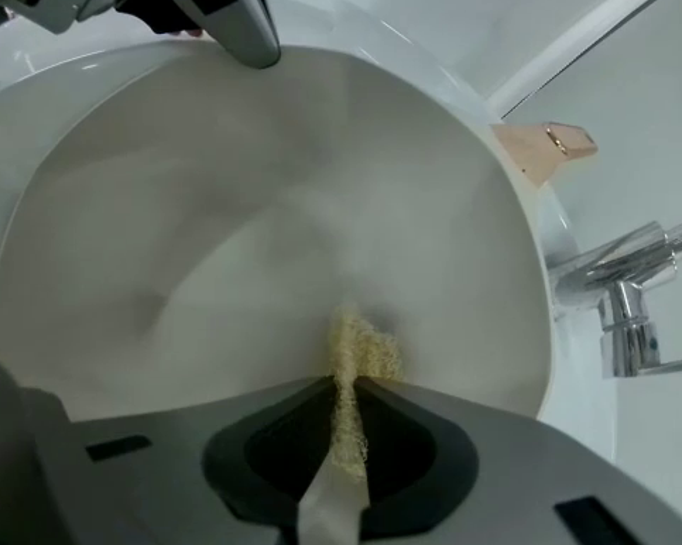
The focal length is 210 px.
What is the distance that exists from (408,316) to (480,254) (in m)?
0.06

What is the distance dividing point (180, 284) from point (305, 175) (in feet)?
0.42

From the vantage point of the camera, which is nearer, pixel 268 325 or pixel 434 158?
pixel 434 158

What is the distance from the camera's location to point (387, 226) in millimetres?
151

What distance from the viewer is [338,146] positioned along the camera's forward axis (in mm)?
148

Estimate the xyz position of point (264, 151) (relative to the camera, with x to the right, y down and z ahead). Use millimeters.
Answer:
(-62, -97, 154)

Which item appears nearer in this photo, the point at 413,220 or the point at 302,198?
the point at 413,220

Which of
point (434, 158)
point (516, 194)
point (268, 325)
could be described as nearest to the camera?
point (516, 194)

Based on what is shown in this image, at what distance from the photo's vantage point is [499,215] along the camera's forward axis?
97mm

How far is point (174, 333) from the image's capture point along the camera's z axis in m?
0.13

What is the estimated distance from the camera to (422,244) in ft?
0.44

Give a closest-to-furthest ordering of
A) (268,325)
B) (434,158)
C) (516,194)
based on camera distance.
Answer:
1. (516,194)
2. (434,158)
3. (268,325)

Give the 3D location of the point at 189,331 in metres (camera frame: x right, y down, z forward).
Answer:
(-0.105, 0.041, 0.130)

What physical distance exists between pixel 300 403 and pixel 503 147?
17.3 cm

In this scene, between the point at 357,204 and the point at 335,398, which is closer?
the point at 335,398

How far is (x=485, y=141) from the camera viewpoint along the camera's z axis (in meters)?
0.10

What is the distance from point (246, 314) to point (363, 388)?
9.1 centimetres

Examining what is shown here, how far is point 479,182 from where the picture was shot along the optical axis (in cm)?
10.5

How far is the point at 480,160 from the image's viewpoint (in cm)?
10.1

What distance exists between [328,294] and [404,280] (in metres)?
0.05

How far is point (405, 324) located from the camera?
0.456ft

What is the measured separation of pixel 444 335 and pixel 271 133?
0.616ft

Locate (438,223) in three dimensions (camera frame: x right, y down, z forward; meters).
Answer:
(0.062, -0.031, 0.126)
